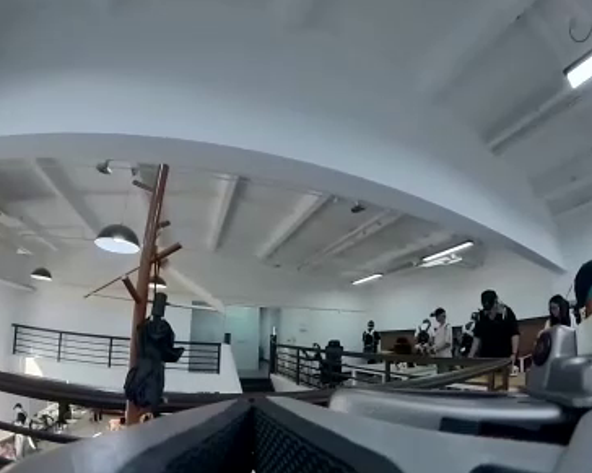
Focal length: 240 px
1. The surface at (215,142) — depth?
1.22 metres
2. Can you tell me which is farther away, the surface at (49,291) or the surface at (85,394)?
The surface at (49,291)
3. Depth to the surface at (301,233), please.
5.42 metres
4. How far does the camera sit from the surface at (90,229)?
4.09 metres
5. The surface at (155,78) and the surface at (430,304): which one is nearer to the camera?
The surface at (155,78)
